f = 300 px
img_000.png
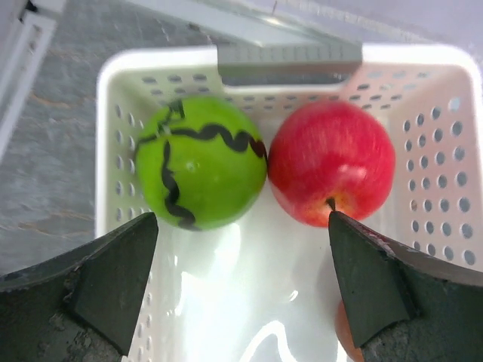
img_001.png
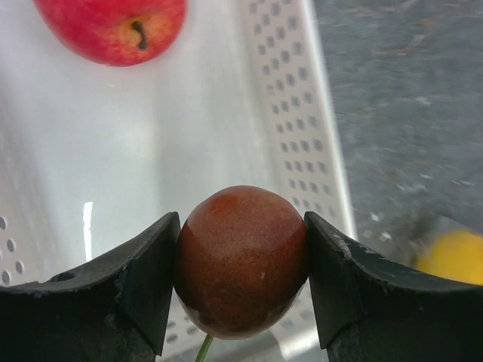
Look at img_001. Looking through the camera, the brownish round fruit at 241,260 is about eleven centimetres away.
